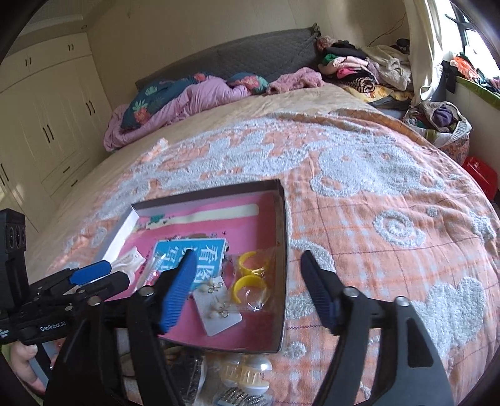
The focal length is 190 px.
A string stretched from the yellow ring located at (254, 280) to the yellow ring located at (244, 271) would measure 1.6 cm.
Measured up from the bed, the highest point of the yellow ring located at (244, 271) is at 1.7 cm.
